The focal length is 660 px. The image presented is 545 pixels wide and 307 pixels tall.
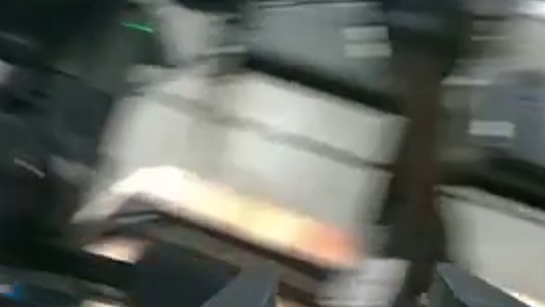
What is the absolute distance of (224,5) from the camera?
0.978 feet

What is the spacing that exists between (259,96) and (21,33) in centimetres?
312.8

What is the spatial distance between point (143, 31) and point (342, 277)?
563 millimetres

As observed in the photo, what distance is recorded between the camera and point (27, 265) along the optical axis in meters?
0.25

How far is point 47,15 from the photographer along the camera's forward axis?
0.813ft

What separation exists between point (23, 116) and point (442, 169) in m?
0.43

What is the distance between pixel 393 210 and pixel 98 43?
0.43 m

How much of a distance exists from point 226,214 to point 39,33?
63.6cm

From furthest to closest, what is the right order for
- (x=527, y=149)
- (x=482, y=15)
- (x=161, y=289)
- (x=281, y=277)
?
1. (x=527, y=149)
2. (x=281, y=277)
3. (x=482, y=15)
4. (x=161, y=289)

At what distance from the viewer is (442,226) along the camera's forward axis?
64.5cm

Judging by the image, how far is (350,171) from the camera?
280.2 cm

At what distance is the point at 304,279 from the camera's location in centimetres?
77.3

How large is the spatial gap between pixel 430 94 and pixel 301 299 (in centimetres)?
32.7

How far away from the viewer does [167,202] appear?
0.87 m

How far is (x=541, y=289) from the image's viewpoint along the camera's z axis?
2.33 metres

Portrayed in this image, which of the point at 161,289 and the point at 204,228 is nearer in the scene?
the point at 161,289

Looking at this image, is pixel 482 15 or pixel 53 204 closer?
pixel 53 204

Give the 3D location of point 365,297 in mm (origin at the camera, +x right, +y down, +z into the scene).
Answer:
(106, 166, 747)

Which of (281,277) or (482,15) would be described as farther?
(281,277)

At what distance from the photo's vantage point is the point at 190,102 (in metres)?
3.16

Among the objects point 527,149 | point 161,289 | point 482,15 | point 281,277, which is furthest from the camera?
point 527,149

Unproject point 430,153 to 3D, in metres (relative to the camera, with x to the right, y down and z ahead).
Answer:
(0.140, 0.000, 0.579)

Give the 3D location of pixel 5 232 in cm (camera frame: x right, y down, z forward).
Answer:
(-9.9, 3.0, 24.6)
